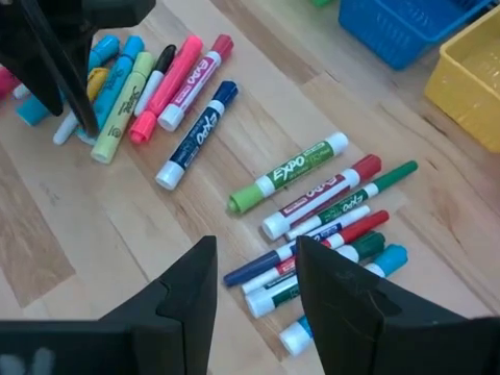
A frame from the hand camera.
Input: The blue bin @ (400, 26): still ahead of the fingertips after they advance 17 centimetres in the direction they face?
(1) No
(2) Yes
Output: (2)
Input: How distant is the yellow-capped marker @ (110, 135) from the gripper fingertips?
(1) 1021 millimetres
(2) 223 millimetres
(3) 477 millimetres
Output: (2)
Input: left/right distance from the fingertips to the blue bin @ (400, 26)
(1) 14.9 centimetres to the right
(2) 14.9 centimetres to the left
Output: (1)
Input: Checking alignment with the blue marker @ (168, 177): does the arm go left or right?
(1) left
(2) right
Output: (1)
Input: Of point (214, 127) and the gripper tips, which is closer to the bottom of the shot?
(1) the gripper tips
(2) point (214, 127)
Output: (1)
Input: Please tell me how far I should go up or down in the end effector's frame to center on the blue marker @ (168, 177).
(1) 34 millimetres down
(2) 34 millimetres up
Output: (1)
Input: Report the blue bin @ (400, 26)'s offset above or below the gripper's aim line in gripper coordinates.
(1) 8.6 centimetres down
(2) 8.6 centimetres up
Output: (2)
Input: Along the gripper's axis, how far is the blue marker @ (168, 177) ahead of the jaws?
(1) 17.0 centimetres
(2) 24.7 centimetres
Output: (1)
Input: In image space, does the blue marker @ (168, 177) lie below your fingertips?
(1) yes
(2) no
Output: (2)
